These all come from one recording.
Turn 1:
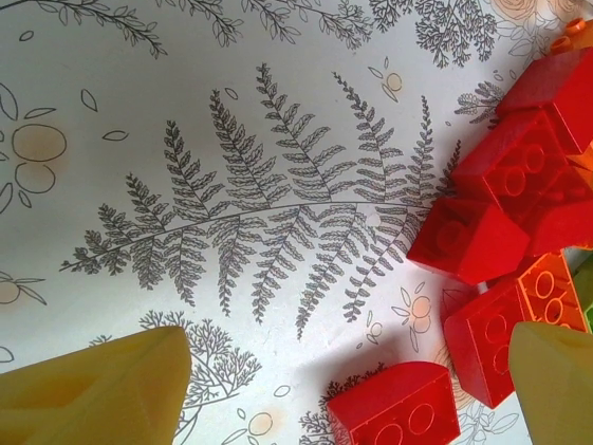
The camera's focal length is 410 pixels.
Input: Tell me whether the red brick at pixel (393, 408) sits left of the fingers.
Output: No.
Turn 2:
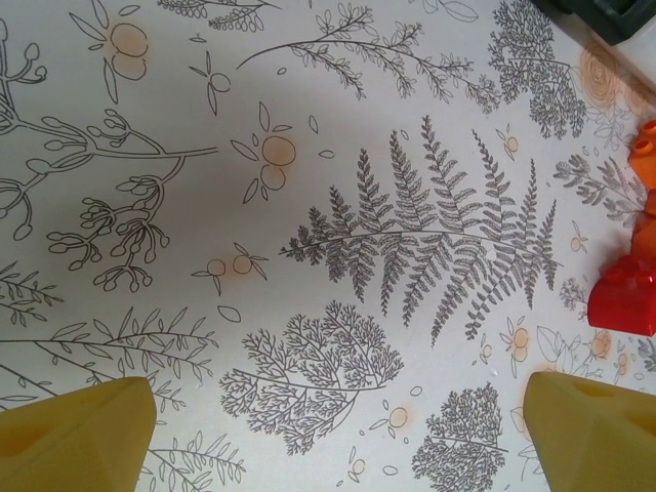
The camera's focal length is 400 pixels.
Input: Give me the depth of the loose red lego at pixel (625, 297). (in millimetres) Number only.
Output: 216
